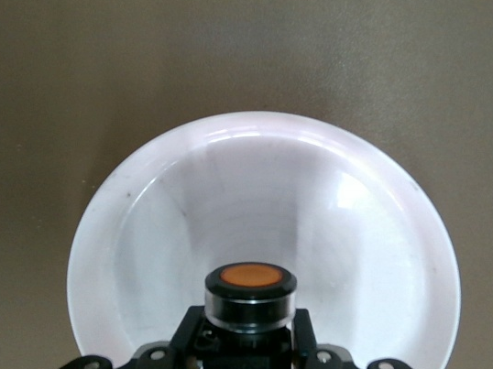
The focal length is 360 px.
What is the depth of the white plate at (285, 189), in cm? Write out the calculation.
Physical size ≈ 17.1 cm
Edges: (76, 233), (452, 252)
Size in pixels = √((452 − 76)² + (252 − 233)²) = 376 px
Depth = focal length × physical size / size in pixels = 360 × 17.1 / 376 = 16.4 cm
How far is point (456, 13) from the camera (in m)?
0.153
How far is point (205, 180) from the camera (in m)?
0.168
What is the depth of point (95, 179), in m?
0.177
